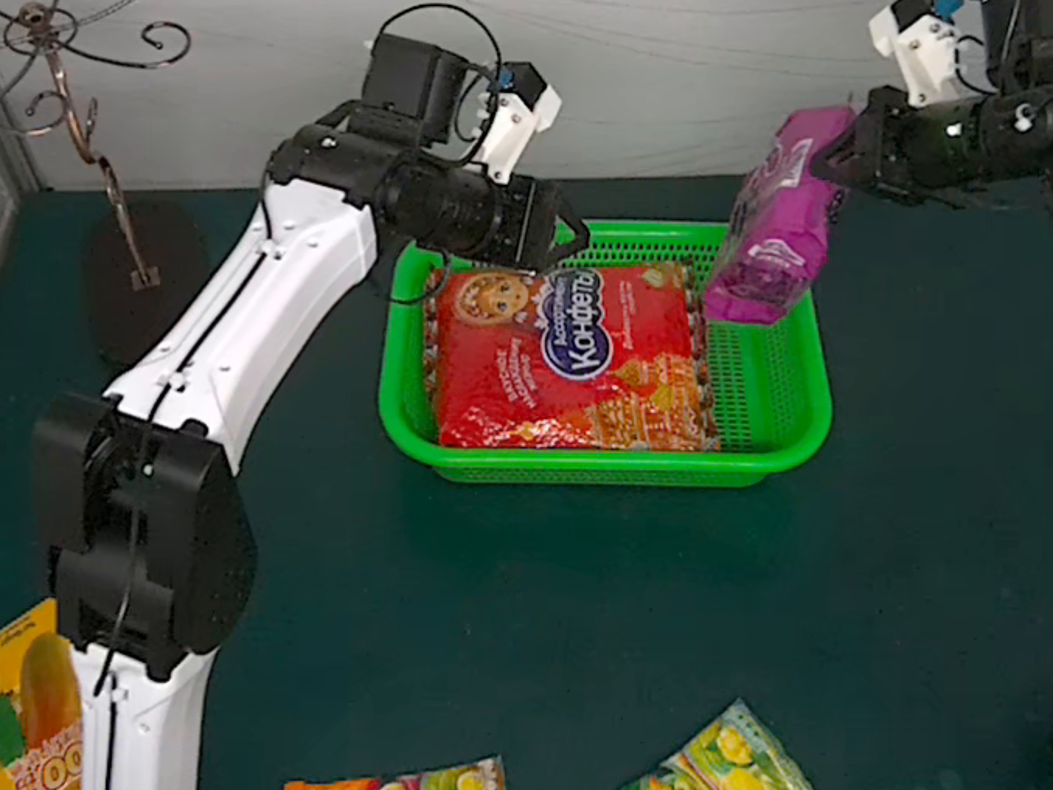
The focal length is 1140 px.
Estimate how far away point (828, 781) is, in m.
0.836
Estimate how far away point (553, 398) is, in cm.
95.3
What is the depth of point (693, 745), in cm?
83.8
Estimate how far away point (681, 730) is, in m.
0.851
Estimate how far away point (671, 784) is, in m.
0.815
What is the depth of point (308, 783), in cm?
82.7
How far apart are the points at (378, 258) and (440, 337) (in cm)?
34.3
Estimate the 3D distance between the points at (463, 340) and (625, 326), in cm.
14.2
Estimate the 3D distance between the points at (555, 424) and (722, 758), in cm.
28.2
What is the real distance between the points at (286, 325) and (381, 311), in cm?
40.9
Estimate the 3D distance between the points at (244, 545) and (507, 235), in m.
0.314
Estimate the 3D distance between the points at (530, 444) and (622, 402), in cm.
8.9
